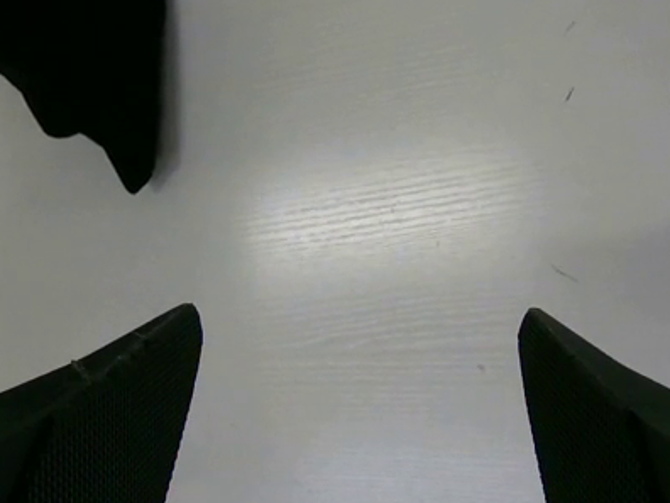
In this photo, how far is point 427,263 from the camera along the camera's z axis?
1.277ft

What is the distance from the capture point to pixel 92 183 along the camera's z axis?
0.48 m

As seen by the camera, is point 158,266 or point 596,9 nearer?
point 596,9

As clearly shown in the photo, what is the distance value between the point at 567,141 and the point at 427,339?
13.9 centimetres

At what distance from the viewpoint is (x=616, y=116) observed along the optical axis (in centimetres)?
34.0

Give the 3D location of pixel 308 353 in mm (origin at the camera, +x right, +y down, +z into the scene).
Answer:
(-16, 64, 426)

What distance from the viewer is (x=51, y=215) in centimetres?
50.3

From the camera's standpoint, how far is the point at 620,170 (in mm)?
342

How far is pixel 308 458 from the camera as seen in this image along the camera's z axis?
0.43 meters

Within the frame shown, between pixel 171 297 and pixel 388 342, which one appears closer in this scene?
pixel 388 342

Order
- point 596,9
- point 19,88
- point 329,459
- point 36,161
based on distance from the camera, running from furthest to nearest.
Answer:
point 36,161 > point 19,88 > point 329,459 > point 596,9

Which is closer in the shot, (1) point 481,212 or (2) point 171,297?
(1) point 481,212

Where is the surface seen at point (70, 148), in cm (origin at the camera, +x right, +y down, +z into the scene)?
(-19.1, -7.5, 49.1)

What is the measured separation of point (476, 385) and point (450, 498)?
0.07 metres

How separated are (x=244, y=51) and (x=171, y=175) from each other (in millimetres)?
97

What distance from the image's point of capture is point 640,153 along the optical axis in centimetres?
33.7

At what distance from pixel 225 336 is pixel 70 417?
36.0 cm

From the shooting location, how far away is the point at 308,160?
41.5 cm

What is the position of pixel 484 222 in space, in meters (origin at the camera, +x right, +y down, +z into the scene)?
(0.086, -0.016, 0.374)

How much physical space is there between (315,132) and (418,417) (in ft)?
0.60

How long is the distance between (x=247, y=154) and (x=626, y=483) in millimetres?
373

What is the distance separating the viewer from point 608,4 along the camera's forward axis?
0.34 meters

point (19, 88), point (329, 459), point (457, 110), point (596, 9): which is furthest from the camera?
point (19, 88)
